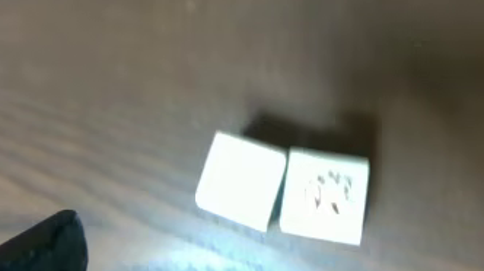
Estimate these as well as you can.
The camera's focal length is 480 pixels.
<question>A speaker who always confuses left and right asks for 'the left one' of the block located at <245, 165> and the small cream-white wooden ladybird cube located at <322, 216> in this picture. Which do they actually want, the block located at <245, 165> or the small cream-white wooden ladybird cube located at <322, 216>?
(1) the small cream-white wooden ladybird cube (2) the block</question>
<answer>(1) the small cream-white wooden ladybird cube</answer>
<question>Rotate this image 180 degrees: would the block located at <245, 165> then appear lower than the small cream-white wooden ladybird cube located at <322, 216>?
(1) yes (2) no</question>
<answer>(1) yes</answer>
<question>Which side of the small cream-white wooden ladybird cube located at <322, 216>, right or left as the camera sees it, would you poke so that it slides farther from the block located at <245, 165>?
(1) left (2) right</question>
<answer>(1) left</answer>
<question>Which of the block located at <245, 165> or the small cream-white wooden ladybird cube located at <322, 216> survives longer if the picture is cropped upward from its bottom?
(1) the block (2) the small cream-white wooden ladybird cube</question>
<answer>(1) the block</answer>
